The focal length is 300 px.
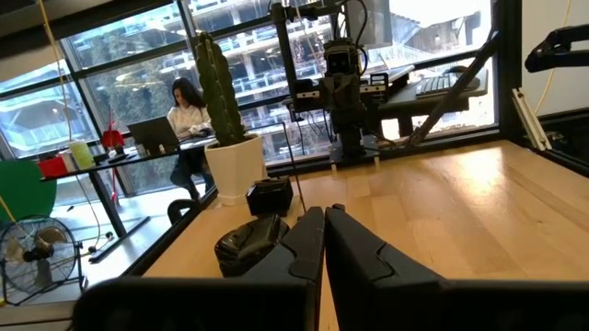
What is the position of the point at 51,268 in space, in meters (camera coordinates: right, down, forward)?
(-1.797, 0.734, 2.150)

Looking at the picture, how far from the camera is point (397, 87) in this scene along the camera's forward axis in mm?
1370

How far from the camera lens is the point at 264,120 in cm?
338.7

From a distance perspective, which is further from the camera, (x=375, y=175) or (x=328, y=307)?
(x=375, y=175)

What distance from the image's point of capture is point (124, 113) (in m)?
3.43

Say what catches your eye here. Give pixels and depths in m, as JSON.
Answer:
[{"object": "person", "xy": [189, 109], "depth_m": 2.603}]

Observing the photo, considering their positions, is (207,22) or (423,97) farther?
(207,22)

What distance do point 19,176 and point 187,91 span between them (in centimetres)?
228.7

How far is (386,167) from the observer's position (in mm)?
694

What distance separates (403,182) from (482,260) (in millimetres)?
265

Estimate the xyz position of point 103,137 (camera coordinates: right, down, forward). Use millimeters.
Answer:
(-2129, -341, 3246)

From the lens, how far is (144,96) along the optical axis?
3337mm

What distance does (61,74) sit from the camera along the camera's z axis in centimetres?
315.5

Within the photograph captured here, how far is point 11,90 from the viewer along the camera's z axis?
3.33 m

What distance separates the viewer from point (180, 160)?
2.65 metres

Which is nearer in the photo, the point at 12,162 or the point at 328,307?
the point at 328,307

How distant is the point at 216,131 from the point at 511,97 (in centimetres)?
66.0

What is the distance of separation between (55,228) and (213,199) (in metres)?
2.16
